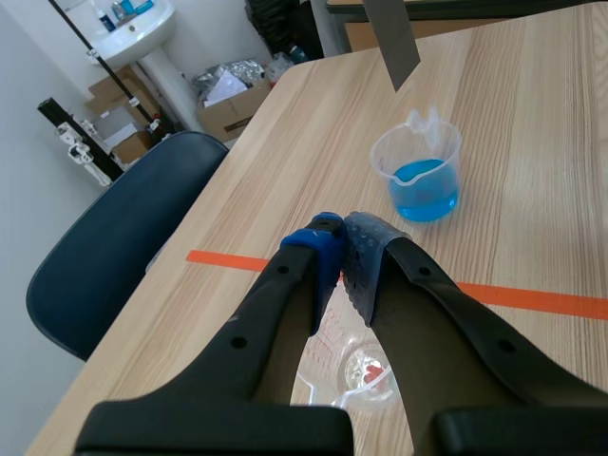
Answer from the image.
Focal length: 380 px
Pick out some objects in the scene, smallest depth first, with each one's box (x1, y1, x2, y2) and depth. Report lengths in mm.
orange tape strip: [186, 251, 608, 320], 309 mm
clear plastic cup: [297, 282, 400, 411], 361 mm
clear plastic cup: [370, 107, 462, 221], 451 mm
dark blue chair: [27, 132, 228, 360], 572 mm
white sink: [91, 0, 175, 69], 1964 mm
blue bottle: [90, 0, 116, 32], 2114 mm
cardboard box: [113, 131, 154, 164], 2134 mm
cardboard box: [86, 68, 160, 125], 2276 mm
cardboard box: [197, 80, 271, 142], 2302 mm

